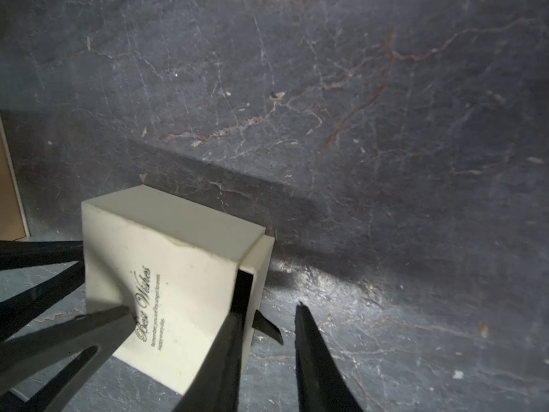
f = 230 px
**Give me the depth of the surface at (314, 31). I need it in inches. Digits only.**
3.6

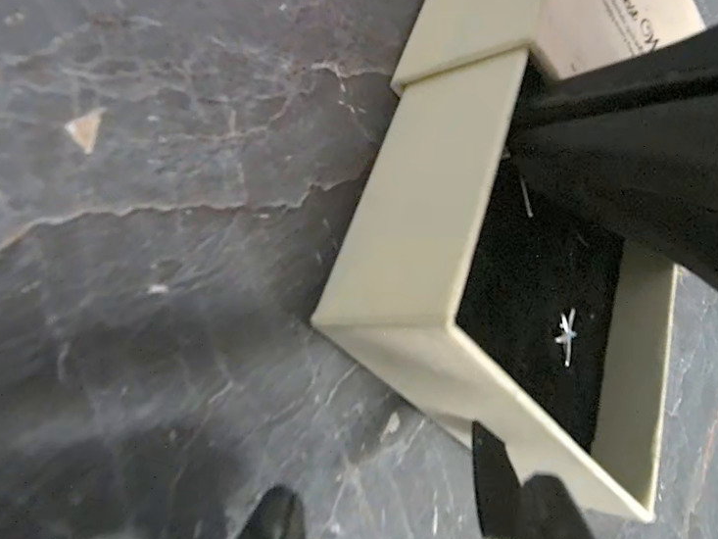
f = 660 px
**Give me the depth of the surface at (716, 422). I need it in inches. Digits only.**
10.2

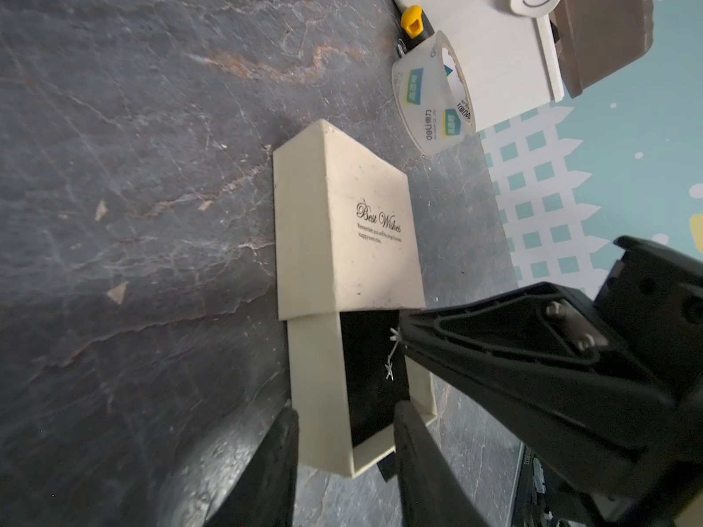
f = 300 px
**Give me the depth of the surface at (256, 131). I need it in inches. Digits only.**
5.6

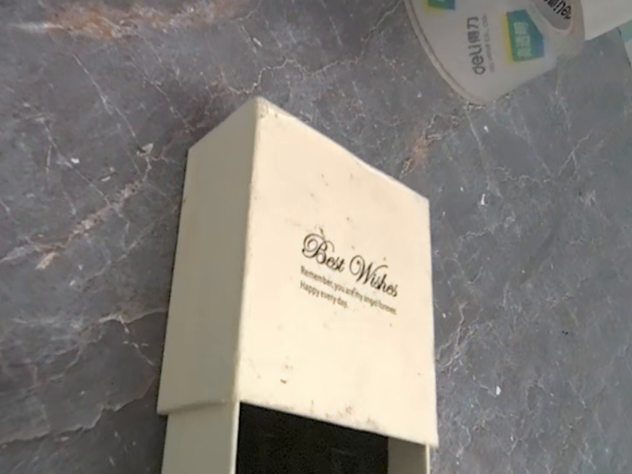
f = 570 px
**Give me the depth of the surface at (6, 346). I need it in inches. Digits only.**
4.9

